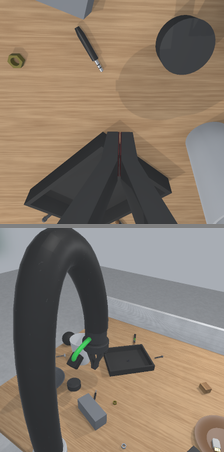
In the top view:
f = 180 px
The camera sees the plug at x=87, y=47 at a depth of 17.2 cm.
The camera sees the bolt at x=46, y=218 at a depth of 37.2 cm.
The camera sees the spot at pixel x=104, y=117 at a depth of 22.9 cm.
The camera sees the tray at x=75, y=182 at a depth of 30.5 cm.
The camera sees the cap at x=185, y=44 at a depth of 15.3 cm.
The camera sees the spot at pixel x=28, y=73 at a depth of 19.7 cm.
